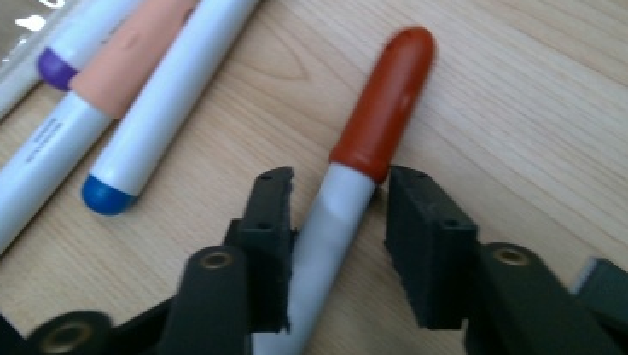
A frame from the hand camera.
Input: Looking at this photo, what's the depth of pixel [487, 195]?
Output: Looks like 11.2 cm.
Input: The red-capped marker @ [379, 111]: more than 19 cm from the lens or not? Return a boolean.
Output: false
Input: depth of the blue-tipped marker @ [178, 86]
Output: Its depth is about 10.9 cm.
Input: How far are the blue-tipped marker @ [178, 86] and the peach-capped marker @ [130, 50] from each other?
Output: 1.9 cm or so.
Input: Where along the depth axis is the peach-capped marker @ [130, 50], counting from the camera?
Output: Roughly 11.0 cm.
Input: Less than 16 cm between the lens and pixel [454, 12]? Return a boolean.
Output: true
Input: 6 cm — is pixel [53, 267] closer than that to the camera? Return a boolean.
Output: false
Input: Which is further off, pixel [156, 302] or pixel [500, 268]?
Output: The farther one is pixel [156, 302].
